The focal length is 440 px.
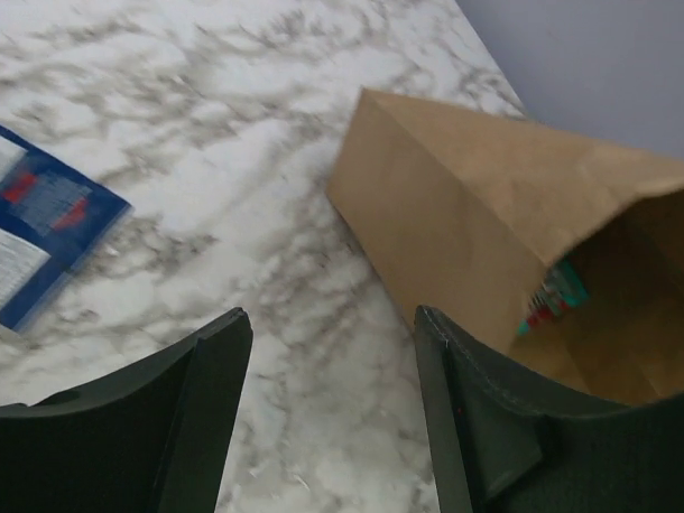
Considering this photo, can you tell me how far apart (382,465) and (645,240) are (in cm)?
31.3

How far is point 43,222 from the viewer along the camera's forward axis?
35.6cm

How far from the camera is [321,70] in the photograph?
556mm

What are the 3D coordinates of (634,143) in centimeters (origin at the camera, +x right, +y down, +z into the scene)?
(43.7, -16.8, 64.1)

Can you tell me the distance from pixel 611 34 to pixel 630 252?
1.330ft

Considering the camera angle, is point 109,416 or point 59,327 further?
point 59,327

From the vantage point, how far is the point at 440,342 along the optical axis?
4.24 inches

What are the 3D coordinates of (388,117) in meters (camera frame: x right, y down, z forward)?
(0.038, -0.114, 0.359)

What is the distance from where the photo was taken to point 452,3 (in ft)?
2.39

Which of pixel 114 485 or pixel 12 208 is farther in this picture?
pixel 12 208

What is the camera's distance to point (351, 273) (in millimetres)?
468

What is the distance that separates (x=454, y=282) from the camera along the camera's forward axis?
281 millimetres

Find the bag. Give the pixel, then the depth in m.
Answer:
[471,211], 0.256 m

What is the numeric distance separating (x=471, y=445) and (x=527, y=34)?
2.604ft

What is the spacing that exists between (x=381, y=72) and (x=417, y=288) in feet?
1.26

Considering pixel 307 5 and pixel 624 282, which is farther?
pixel 307 5

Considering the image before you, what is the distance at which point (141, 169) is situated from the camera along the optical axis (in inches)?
16.48

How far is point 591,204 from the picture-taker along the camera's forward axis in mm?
201
